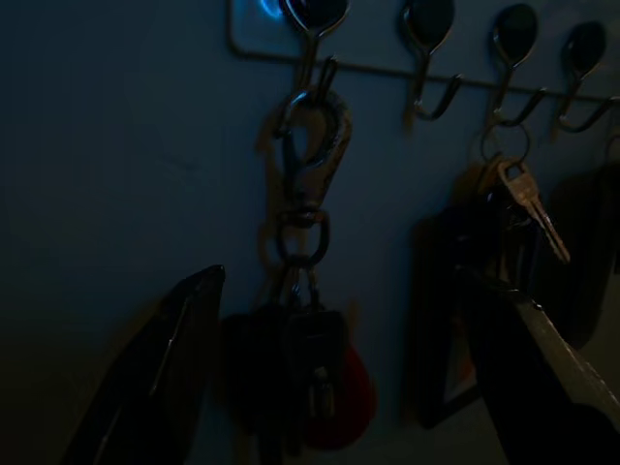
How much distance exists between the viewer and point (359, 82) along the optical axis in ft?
0.424

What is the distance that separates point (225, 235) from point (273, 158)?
0.096 ft

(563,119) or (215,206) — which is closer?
(215,206)

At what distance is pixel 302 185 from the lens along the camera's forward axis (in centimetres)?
11.9

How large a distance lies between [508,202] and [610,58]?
98mm

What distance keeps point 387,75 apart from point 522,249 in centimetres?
9.9

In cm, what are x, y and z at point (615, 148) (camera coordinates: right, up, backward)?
(16.2, 4.6, -20.3)

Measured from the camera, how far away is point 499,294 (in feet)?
0.282

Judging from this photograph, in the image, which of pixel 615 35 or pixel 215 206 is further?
pixel 615 35

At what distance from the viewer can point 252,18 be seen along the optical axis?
109mm

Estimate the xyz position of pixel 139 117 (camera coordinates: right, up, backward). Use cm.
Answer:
(-4.7, 3.2, -10.6)

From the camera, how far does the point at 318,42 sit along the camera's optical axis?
116mm

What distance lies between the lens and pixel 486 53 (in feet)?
0.483

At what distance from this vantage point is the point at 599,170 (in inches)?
7.94

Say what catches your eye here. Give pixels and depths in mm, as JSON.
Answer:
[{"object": "clasp", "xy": [312, 161], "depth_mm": 118}]

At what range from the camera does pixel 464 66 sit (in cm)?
14.5

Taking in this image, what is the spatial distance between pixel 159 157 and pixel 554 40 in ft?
0.545

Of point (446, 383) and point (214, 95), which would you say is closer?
point (214, 95)
